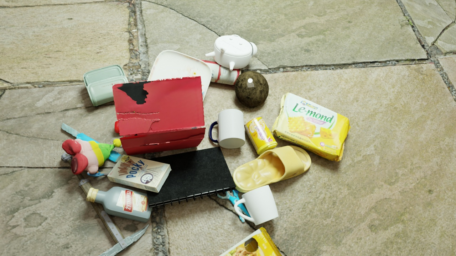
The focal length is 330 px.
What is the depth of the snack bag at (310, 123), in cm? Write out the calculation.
Edge pixels: (275, 119), (343, 149)
Real size ≈ 23.7 cm
Apparent size = √((343 − 275)² + (149 − 119)²) = 74 px
Depth = focal length × real size ÷ apparent size = 330 × 23.7 ÷ 74 = 105.7 cm
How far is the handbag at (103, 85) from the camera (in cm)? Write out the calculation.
Edge pixels: (87, 92), (127, 78)
Real size ≈ 12.8 cm
Apparent size = √((127 − 87)² + (92 − 78)²) = 42 px
Depth = focal length × real size ÷ apparent size = 330 × 12.8 ÷ 42 = 100.6 cm
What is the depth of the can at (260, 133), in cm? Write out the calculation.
Edge pixels: (252, 119), (268, 149)
Real size ≈ 10.6 cm
Apparent size = √((268 − 252)² + (149 − 119)²) = 34 px
Depth = focal length × real size ÷ apparent size = 330 × 10.6 ÷ 34 = 102.9 cm
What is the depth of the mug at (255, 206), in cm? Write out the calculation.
Edge pixels: (236, 212), (273, 198)
Real size ≈ 11.0 cm
Apparent size = √((273 − 236)² + (212 − 198)²) = 40 px
Depth = focal length × real size ÷ apparent size = 330 × 11.0 ÷ 40 = 90.8 cm
